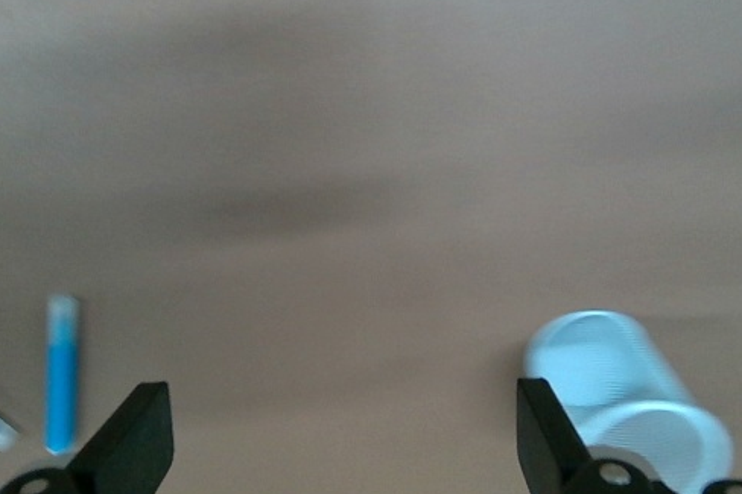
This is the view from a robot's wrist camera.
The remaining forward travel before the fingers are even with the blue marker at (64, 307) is 0.242 m.
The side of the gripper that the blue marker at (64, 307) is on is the left.
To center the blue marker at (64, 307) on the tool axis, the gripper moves 0.210 m left and 0.060 m down.
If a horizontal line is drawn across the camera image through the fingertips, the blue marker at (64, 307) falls above it.
